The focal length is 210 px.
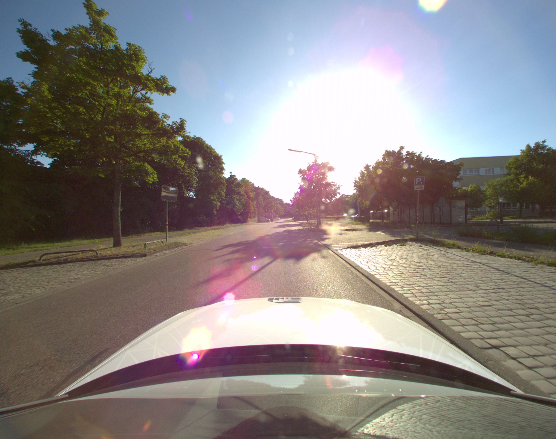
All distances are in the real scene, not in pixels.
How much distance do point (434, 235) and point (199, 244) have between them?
1419 cm

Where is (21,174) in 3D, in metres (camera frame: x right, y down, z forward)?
(-16.89, -2.78, 13.48)

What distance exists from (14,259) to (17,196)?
17.4 feet

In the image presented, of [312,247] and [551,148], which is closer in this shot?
[312,247]

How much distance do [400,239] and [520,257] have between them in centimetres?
456

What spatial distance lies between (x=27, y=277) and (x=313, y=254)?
8.72 meters

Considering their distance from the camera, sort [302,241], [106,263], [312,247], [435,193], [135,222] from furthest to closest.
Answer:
[435,193] → [135,222] → [302,241] → [312,247] → [106,263]

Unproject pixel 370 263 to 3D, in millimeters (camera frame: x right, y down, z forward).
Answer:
(2729, 1376, 6427)

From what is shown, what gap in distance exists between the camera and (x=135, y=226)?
65.3ft

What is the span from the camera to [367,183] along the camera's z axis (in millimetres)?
30534

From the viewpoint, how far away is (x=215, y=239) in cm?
1610

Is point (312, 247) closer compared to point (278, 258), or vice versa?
point (278, 258)

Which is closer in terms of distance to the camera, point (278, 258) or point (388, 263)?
point (388, 263)

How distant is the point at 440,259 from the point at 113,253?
39.8 feet

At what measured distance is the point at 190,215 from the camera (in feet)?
115

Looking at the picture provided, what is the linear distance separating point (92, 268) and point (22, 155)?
11223 millimetres

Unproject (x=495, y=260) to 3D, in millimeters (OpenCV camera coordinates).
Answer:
(6209, 1222, 6054)

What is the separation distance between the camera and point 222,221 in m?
42.8

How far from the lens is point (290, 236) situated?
16.0 metres

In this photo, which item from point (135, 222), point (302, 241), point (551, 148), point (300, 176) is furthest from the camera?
point (551, 148)

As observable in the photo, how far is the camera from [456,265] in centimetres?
574

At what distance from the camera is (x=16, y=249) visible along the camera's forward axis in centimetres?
1037

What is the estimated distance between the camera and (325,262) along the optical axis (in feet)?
22.7
